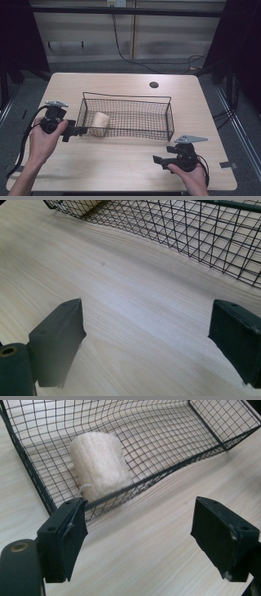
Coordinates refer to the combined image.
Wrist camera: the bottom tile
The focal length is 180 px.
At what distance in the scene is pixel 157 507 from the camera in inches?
10.71

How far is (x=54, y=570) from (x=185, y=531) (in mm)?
234

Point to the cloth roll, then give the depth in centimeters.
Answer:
(100, 464), 19.3 centimeters

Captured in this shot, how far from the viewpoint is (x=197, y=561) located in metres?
0.26

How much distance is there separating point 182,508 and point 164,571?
102mm

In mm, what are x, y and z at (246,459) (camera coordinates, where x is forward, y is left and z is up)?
(397, -254, 85)

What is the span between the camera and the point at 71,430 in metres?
0.27

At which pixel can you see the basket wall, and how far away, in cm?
[35,477], 22.0 cm

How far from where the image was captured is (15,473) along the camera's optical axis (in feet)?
0.71

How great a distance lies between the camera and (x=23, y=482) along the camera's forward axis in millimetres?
217

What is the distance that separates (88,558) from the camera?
0.21m

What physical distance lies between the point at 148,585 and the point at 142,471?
0.543ft

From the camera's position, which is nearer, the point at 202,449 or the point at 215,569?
the point at 215,569

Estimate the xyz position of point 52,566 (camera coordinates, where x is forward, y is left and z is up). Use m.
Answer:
(0.068, 0.031, -0.027)

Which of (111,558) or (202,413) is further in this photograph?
(202,413)

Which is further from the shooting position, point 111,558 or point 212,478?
point 212,478

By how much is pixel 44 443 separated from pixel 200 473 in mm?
267

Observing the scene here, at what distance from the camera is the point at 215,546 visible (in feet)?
0.27

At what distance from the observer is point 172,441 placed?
0.34 m
